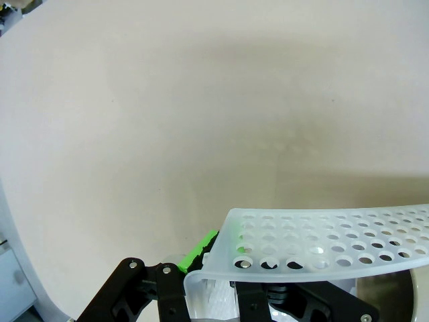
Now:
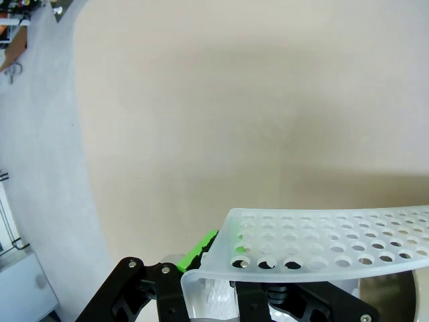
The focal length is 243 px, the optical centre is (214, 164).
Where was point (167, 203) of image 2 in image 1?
[22, 179]
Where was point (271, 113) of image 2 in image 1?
[43, 119]
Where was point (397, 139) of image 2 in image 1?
[98, 127]
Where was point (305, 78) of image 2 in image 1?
[52, 96]
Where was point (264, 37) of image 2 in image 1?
[38, 73]
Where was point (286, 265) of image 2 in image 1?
on the gripper
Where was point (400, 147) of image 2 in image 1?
[100, 134]
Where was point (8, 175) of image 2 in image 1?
out of view
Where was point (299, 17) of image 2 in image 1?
[49, 56]
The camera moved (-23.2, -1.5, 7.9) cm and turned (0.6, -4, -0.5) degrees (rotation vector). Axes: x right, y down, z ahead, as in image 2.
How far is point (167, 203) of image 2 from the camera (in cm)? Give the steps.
In image 1: (22, 179)
Lens distortion: too large to triangulate
Depth ≈ 23.5 cm
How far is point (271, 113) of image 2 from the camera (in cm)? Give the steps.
In image 1: (43, 119)
Lens distortion: too large to triangulate
Depth ≈ 17.5 cm
